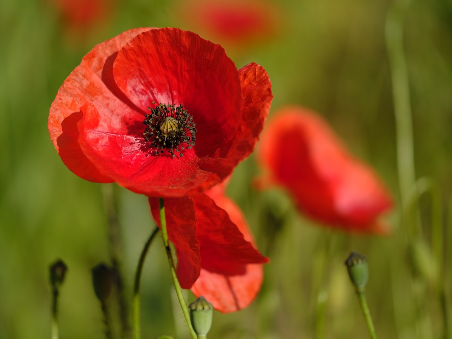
Figure out the length of the green seed pod seen at <201, 316>. I need it in centimeters. Number only.
=> 1
How wide do my fingers need to spread to hold the red poppy flower seen at <159, 112> (centimeters)? Number only.
=> 7
Please work out how wide the dark flower center is. I need it in centimeters. Number only.
=> 2
